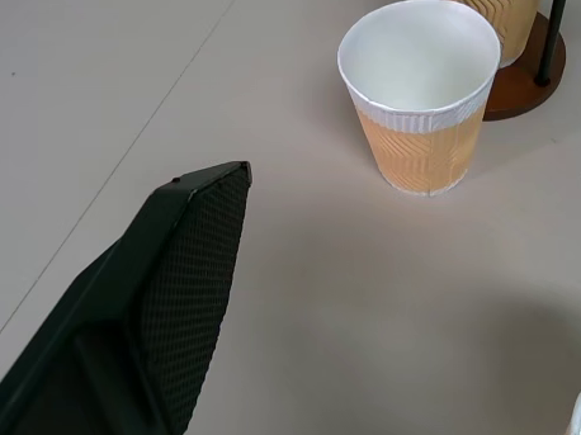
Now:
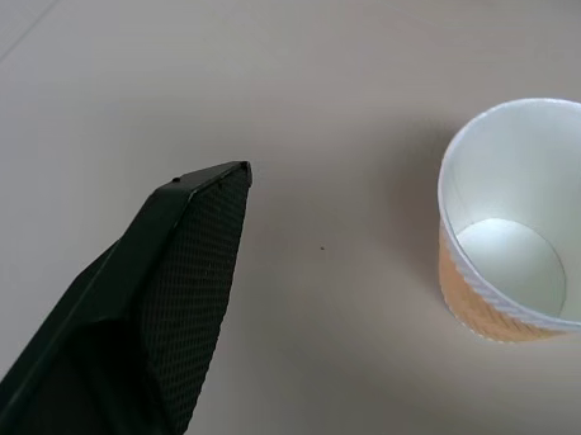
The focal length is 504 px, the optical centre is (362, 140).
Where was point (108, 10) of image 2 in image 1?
[182, 162]
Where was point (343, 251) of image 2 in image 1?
[439, 395]
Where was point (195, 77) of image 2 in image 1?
[270, 222]
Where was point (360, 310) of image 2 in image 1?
out of view
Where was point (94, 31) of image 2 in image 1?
hidden
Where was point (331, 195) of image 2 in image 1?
[418, 334]
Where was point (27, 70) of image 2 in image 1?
[112, 228]
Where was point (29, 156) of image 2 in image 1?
hidden
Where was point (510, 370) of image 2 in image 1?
out of view
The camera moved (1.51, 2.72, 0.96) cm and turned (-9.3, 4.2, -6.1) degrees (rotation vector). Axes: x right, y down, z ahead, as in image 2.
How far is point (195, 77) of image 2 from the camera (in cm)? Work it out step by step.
Same point in image 1: (270, 222)
Lens distortion: small
With the camera's turn undone = (270, 222) rotated by (9.3, -4.2, 6.1) degrees = (229, 128)
Parallax in y = 128 − 77 = 51 px
Pixels from centre = 128 − 140 = -12 px
Depth = (focal length × move down − pixels from centre × move ahead) / parallax = (504 × 2.72 − (-12) × 0.96) / 51 = (1370.88 − (-11.52)) / 51 = 1382.4 / 51 = 27.1 cm
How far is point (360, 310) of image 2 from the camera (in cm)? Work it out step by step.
Same point in image 1: out of view, so can't triangulate
Depth ≈ 21.1 cm
